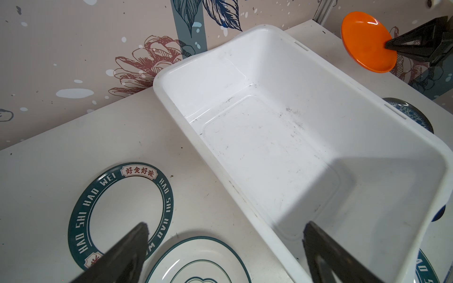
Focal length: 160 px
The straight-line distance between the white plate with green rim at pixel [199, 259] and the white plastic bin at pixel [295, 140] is 32.0 centimeters.
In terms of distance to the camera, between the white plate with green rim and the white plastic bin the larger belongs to the white plastic bin.
